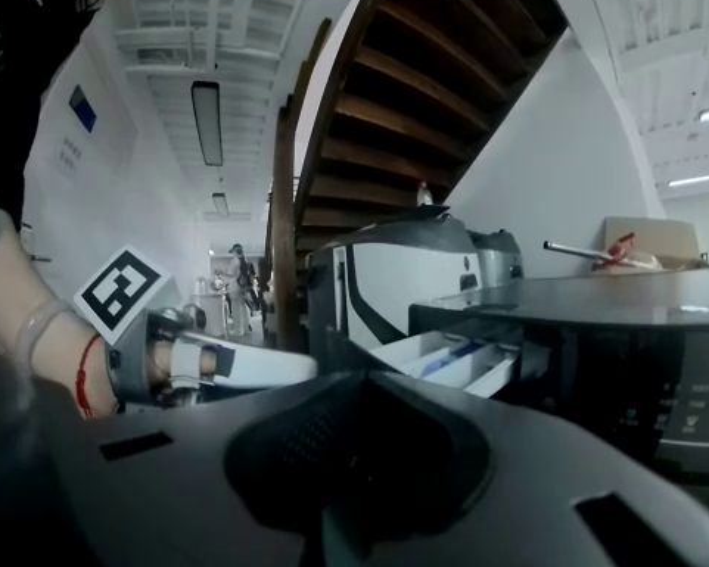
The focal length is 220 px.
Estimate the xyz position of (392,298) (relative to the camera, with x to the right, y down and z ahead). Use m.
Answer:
(0.110, 0.044, 0.635)

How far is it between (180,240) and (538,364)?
3.89m

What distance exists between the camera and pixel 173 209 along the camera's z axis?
243.6cm

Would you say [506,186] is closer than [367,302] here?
No

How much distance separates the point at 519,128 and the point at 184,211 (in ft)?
14.05

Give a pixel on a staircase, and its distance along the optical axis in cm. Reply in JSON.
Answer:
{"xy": [398, 105], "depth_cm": 110.6}

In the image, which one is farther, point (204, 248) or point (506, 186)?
point (204, 248)

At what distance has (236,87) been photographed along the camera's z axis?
142.2 centimetres

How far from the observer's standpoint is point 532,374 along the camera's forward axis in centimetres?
17.4

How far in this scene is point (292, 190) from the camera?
61.53 inches

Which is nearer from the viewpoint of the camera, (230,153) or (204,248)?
(230,153)

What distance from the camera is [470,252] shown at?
2.410 ft

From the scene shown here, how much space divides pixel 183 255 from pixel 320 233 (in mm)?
2652

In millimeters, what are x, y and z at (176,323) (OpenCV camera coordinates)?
(-112, 27, 120)

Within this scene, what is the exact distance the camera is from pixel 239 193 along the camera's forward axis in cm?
355.2

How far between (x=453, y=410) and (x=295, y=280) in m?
1.60

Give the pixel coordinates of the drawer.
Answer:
(451, 358)

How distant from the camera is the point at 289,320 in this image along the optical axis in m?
1.59

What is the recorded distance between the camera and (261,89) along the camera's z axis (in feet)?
4.89
